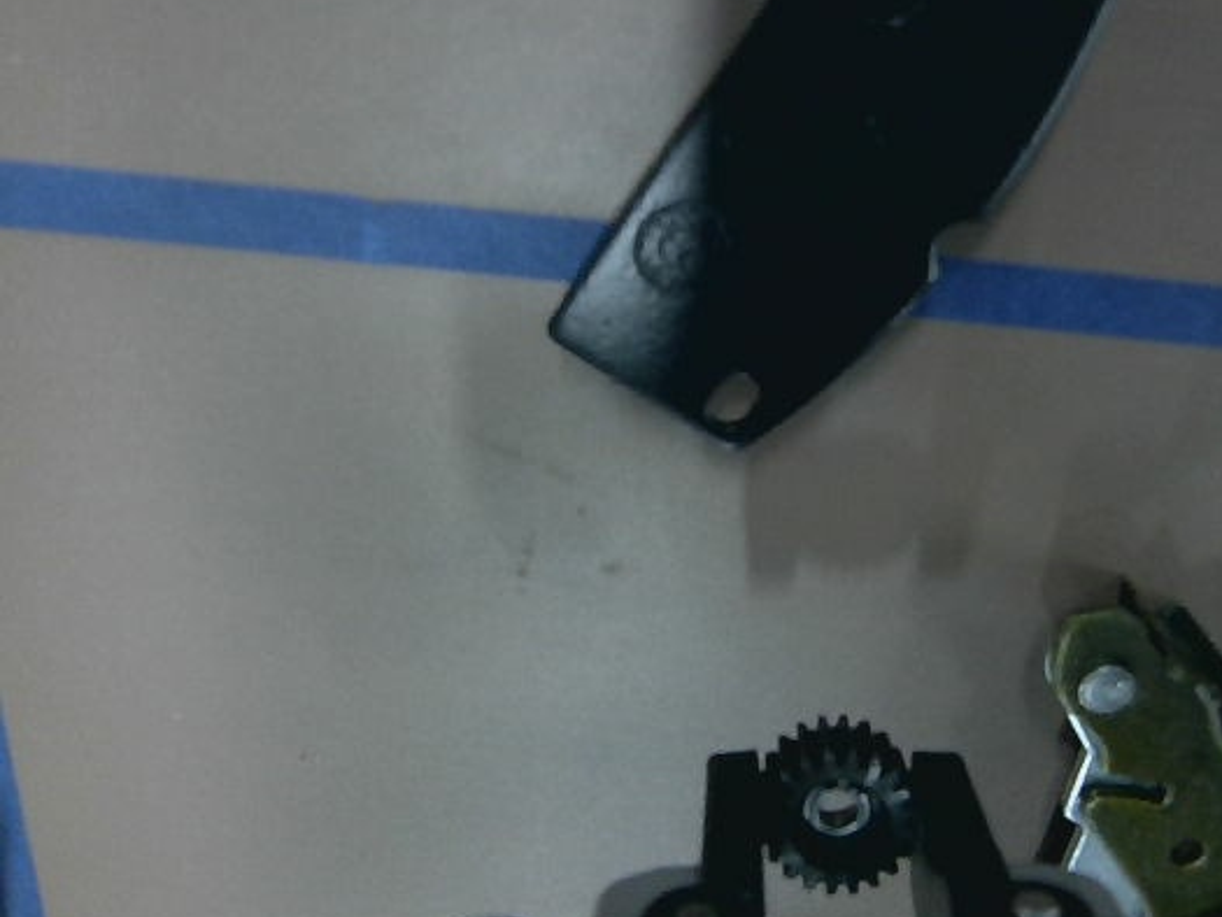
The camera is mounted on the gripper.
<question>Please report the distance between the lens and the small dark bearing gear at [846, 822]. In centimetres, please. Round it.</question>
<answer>around 14 cm</answer>
